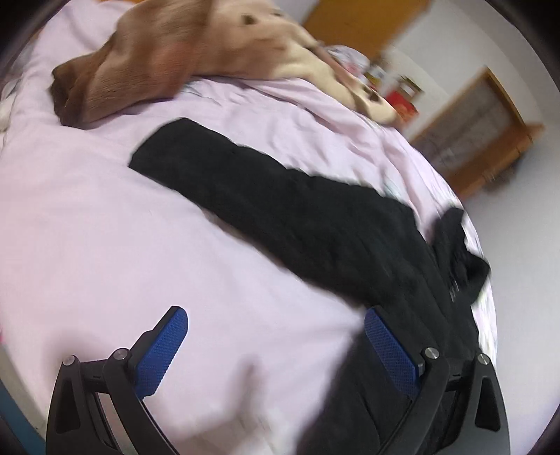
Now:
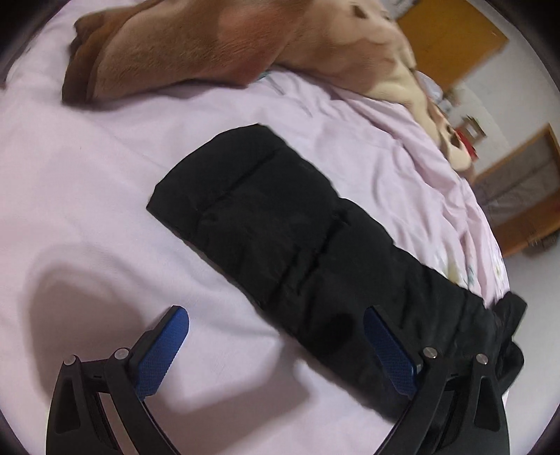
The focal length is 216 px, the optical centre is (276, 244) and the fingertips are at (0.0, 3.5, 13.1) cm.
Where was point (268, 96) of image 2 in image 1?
[189, 100]
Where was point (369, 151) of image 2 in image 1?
[264, 117]
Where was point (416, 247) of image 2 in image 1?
[310, 168]
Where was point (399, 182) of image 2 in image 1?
[297, 133]
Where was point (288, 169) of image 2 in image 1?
[197, 135]
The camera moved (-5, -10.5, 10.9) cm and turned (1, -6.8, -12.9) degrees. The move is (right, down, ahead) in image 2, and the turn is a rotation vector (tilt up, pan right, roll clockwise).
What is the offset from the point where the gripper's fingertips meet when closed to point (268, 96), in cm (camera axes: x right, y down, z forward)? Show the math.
Match in image 1: (189, 100)
Lens distortion: too large to triangulate
Depth by eye ≈ 22.5 cm
Right of the camera ≈ -1.0 cm
Down from the camera ≈ -18.7 cm
From the fingertips = (right, down, depth) − fingertips = (-1.0, -18.7, 22.5) − (0.0, 3.5, 13.1) = (-1.0, -22.2, 9.4) cm
Between the fingers? no
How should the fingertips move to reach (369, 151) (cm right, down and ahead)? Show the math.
Match in image 1: (264, 117)
Lens distortion: too large to triangulate
Depth by eye ≈ 27.1 cm
Right of the camera ≈ 13.4 cm
Down from the camera ≈ -13.5 cm
From the fingertips = (right, down, depth) − fingertips = (13.4, -13.5, 27.1) − (0.0, 3.5, 13.1) = (13.4, -17.0, 14.0) cm
Between the fingers? no
